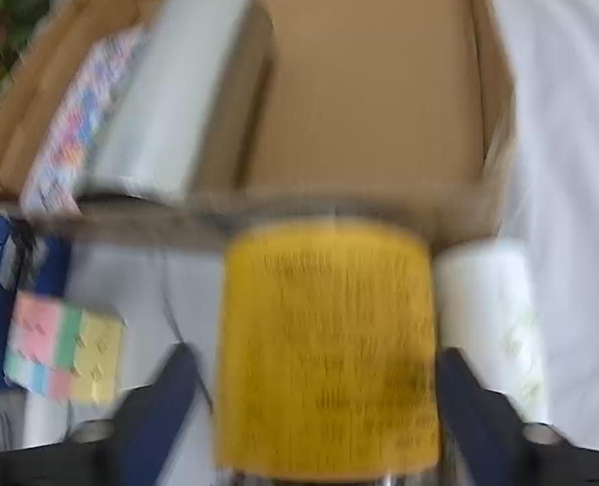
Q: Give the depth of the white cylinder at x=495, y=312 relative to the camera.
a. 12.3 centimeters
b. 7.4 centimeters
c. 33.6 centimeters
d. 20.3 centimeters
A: a. 12.3 centimeters
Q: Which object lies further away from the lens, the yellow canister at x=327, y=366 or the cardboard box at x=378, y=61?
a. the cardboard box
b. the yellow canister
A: a. the cardboard box
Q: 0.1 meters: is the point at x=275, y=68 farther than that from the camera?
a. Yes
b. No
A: a. Yes
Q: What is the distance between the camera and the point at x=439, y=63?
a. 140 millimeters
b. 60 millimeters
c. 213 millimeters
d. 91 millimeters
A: c. 213 millimeters
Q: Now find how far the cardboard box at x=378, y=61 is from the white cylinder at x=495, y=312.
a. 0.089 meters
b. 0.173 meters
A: b. 0.173 meters
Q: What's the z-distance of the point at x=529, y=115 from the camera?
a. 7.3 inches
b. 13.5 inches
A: a. 7.3 inches
